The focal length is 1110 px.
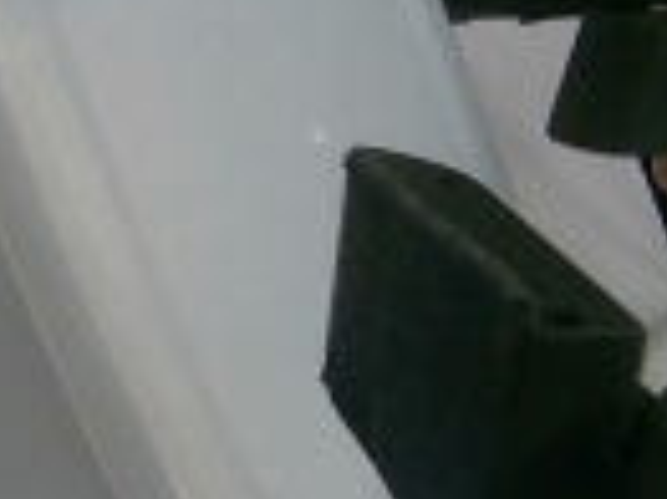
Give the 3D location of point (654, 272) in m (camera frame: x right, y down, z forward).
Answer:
(0.138, 0.011, 0.547)

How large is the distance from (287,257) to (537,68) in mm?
351

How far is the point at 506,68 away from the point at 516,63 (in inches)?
0.54

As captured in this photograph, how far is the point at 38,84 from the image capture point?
11.6 cm

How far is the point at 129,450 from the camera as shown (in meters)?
0.120

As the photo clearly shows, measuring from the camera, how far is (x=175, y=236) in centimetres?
12.9

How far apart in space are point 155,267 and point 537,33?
15.54 inches

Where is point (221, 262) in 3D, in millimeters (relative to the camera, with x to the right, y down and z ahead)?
(-14, 2, 136)

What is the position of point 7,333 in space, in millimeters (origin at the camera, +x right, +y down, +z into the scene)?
(-38, 10, 124)

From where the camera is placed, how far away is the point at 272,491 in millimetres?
133

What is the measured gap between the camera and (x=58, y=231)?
116 mm

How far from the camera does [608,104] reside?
0.650ft

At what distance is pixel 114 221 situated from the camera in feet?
0.397

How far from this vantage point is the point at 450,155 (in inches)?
8.03

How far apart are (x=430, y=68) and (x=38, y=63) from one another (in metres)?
0.103

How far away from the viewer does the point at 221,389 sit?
130 mm
